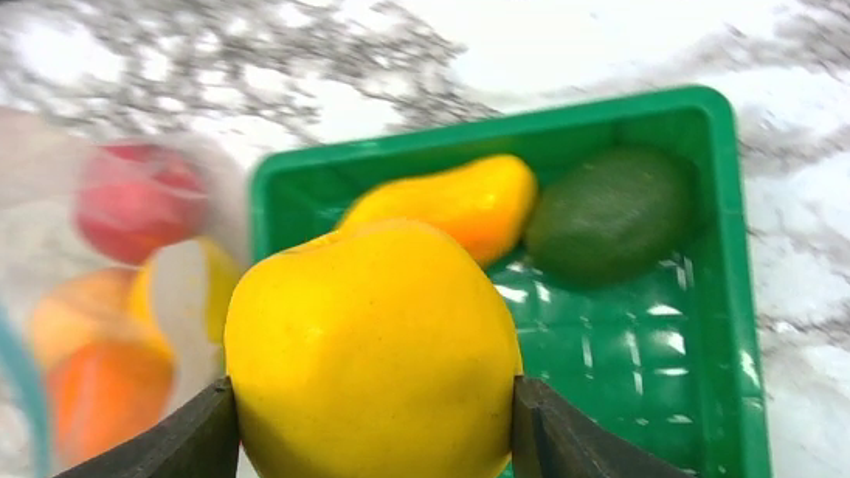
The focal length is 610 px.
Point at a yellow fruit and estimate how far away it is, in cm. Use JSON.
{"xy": [373, 354], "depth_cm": 12.0}
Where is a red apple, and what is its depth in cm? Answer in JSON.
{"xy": [143, 196], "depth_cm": 39.3}
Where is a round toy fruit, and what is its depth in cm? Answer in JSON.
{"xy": [67, 308], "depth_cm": 35.0}
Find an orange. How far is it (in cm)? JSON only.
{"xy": [112, 387], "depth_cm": 30.6}
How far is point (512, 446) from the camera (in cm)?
14.6
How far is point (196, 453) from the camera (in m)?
0.104
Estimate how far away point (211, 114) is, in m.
0.419
